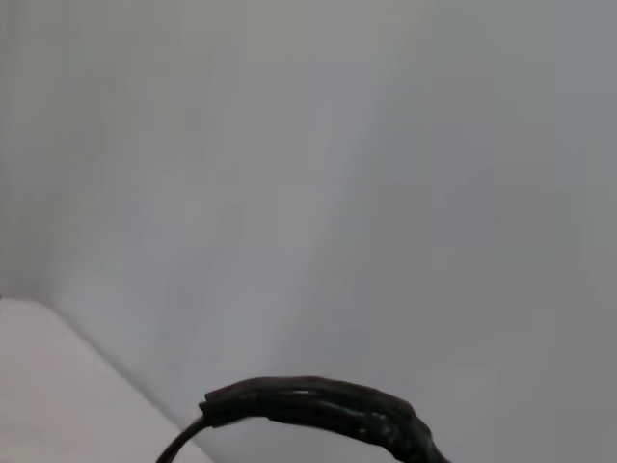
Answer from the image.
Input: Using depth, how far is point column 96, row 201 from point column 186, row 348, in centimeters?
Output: My estimate is 23.8 cm.
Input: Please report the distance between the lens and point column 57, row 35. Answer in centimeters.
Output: Roughly 80.8 cm.
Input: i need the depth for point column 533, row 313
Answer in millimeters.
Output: Point column 533, row 313 sits about 387 mm away.
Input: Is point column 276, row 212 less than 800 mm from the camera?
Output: yes
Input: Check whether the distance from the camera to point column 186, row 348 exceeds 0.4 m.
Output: yes
